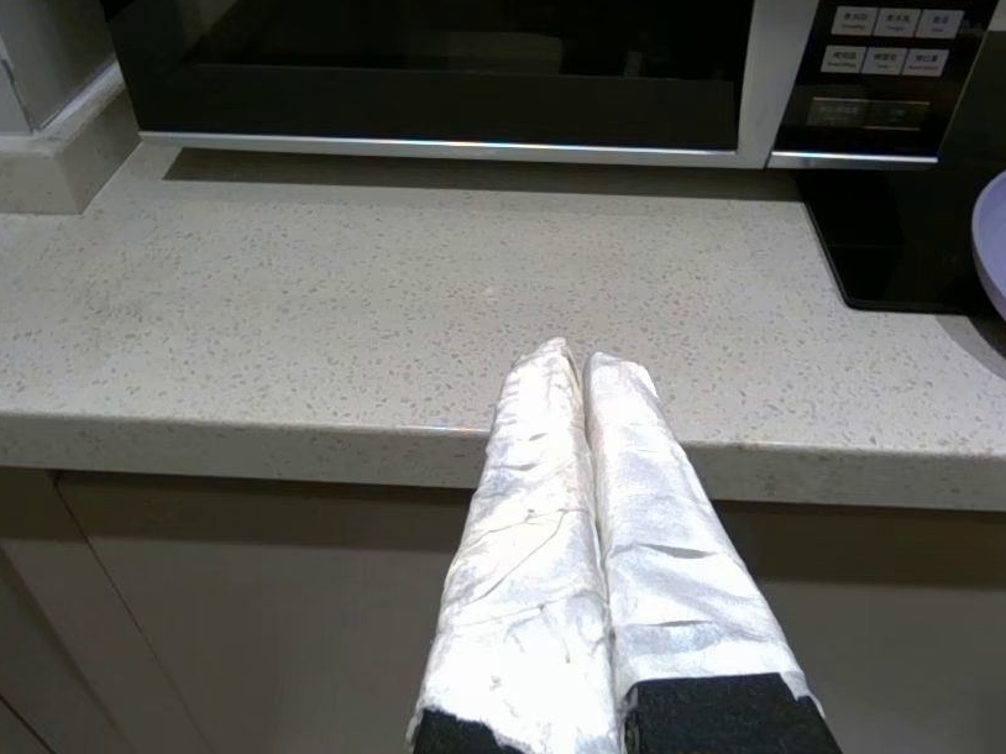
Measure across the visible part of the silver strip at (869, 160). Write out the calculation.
True span ≈ 9.8 cm
Edge pixels: (769, 160), (937, 160)
Apparent span = 937 - 769 = 168 px
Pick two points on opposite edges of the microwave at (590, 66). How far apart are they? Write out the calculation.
True span ≈ 48.7 cm
Edge pixels: (120, 66), (972, 66)
Apparent span = 972 - 120 = 852 px
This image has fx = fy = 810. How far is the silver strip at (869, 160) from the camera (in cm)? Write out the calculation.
Depth = focal length · true span / apparent span = 810 · 9.8 / 168 = 47.3 cm
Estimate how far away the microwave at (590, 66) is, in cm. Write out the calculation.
Depth = focal length · true span / apparent span = 810 · 48.7 / 852 = 46.3 cm
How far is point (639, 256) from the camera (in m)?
0.452
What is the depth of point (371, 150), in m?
0.495
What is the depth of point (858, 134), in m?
0.468
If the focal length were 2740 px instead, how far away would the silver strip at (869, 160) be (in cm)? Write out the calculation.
Depth = focal length · true span / apparent span = 2740 · 9.8 / 168 = 159.8 cm
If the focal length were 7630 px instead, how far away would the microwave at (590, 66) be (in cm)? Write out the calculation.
Depth = focal length · true span / apparent span = 7630 · 48.7 / 852 = 436.1 cm
